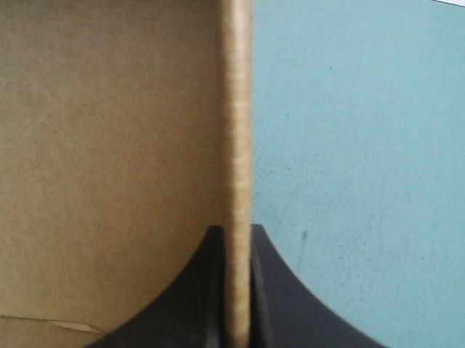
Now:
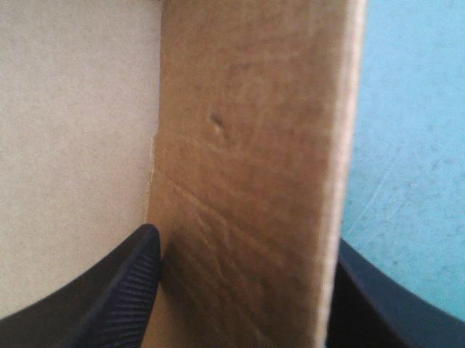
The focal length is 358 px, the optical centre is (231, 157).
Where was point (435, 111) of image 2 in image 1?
[251, 133]
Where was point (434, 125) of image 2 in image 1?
[251, 137]
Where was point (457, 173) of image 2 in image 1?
[261, 154]
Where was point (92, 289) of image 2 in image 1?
on the gripper
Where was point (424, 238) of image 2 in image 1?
[252, 178]
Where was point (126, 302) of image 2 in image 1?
on the gripper
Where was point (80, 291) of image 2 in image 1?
on the gripper
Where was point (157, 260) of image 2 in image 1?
on the gripper
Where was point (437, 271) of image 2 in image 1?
[258, 191]
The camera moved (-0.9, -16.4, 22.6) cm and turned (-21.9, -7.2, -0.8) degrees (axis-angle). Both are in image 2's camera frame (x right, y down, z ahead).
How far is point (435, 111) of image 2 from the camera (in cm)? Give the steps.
Match in image 1: (251, 133)
Lens distortion: small
Corrected for the turn = (251, 133) rotated by (21.9, 7.2, 0.8) degrees = (303, -17)
Parallax in x = 303 − 435 = -132 px
Pixels from centre = 303 − 231 = 72 px
Depth = (focal length × move right − pixels from centre × move ahead) / parallax = (358 × (-0.9) − 72 × 22.6) / (-132) = (-322.2 − 1627.2) / (-132) = -1949.4 / (-132) = 14.8 cm
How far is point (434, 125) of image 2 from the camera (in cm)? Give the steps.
Match in image 1: (251, 137)
Lens distortion: small
Corrected for the turn = (251, 137) rotated by (21.9, 7.2, 0.8) degrees = (303, -12)
Parallax in y = -12 − 125 = -137 px
Pixels from centre = -12 − 157 = -169 px
Depth = (focal length × move down − pixels from centre × move ahead) / parallax = (358 × (-16.4) − (-169) × 22.6) / (-137) = (-5871.2 − (-3819.4)) / (-137) = -2051.8 / (-137) = 15.0 cm
